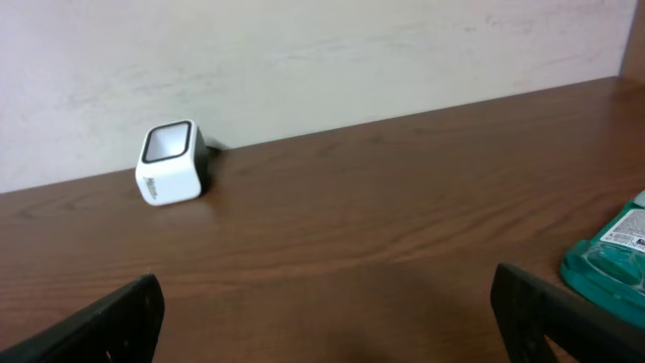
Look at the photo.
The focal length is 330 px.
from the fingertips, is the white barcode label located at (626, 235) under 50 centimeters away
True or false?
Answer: true
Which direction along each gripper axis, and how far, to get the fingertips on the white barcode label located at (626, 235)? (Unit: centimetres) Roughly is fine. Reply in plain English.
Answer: Move the gripper 24 centimeters to the right, 7 centimeters down and 14 centimeters forward.
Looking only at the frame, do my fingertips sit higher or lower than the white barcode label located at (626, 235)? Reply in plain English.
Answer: The fingertips are lower in the frame.
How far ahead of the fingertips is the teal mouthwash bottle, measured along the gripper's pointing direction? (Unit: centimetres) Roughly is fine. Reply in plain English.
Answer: About 12 centimeters, forward only.
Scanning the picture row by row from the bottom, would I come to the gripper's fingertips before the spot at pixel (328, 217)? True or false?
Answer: True.
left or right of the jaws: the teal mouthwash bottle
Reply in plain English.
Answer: Easy: right.
